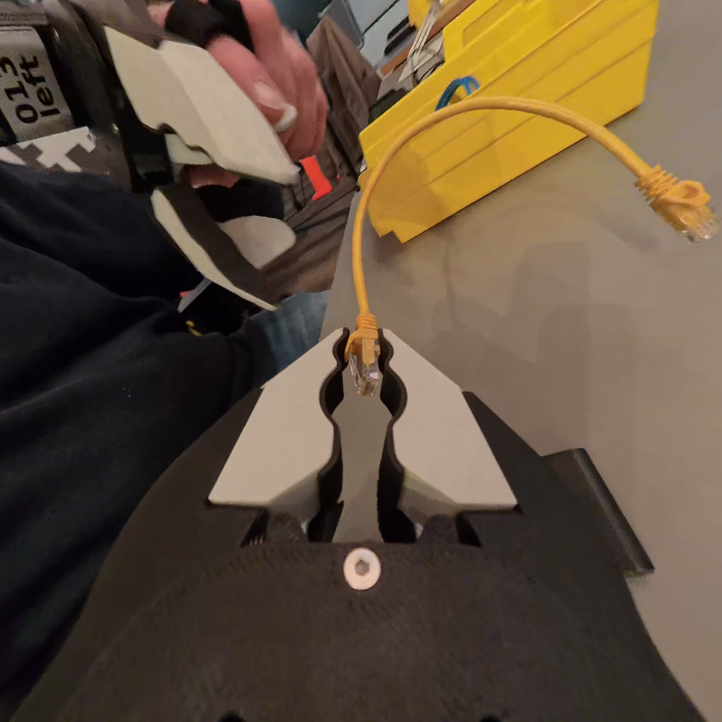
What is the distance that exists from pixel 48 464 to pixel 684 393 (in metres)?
0.39

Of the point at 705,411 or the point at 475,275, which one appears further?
the point at 475,275

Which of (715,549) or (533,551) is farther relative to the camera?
(715,549)

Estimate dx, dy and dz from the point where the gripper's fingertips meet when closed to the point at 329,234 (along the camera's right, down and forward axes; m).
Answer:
(-0.276, -1.093, 2.508)

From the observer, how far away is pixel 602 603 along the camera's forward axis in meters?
0.05

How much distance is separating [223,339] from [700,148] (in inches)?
19.13

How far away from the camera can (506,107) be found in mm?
146

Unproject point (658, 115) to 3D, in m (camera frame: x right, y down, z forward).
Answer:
(0.275, -0.227, 0.280)

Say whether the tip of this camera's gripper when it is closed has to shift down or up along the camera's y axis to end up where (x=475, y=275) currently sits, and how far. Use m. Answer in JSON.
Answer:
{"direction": "up", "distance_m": 0.069}

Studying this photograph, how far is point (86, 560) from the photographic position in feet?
0.70

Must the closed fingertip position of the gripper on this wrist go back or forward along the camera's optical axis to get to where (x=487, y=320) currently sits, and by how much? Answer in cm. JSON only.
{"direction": "forward", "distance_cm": 10.3}

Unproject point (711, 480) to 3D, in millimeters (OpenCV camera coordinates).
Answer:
(155, 53, 134)

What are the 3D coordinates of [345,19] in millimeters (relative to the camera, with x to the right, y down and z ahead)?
(-112, -2441, 2167)

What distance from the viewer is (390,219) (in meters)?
0.38

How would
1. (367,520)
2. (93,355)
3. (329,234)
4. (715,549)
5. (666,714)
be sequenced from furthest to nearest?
(329,234), (93,355), (367,520), (715,549), (666,714)

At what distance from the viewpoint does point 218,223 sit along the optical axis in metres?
0.17

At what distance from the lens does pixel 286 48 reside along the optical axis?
6.00 inches

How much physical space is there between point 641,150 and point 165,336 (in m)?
0.49

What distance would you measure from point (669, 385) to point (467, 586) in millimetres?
188

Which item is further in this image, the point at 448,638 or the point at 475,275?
the point at 475,275

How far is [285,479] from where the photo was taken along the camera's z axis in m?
0.07

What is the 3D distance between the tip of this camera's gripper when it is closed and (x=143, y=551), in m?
0.12

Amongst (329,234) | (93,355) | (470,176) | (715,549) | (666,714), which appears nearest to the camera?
(666,714)

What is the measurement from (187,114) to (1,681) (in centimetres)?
34.2

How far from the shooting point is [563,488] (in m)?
0.07

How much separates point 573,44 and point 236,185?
312 millimetres

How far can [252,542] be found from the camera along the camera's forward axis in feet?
0.19
